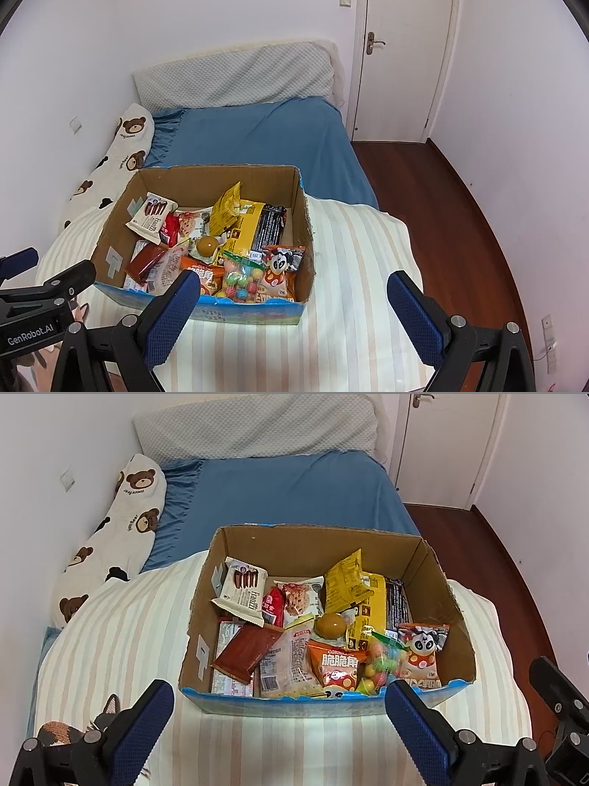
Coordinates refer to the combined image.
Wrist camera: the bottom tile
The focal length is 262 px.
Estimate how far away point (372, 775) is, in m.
0.270
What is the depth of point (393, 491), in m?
1.110
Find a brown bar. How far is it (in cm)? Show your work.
Location: (247, 651)
Endpoints: (229, 676), (262, 627)
Apparent span = sqrt((262 - 229)^2 + (676 - 627)^2) = 59 px
Actual span ≈ 7.9 cm
Depth = focal length * actual span / apparent span = 262 * 7.9 / 59 = 35.1 cm
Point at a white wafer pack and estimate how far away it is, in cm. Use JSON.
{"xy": [242, 595], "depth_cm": 36.5}
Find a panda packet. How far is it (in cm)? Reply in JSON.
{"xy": [422, 651], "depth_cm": 30.8}
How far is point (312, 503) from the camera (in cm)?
107.9
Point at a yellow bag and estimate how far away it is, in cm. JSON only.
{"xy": [345, 580], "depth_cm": 36.6}
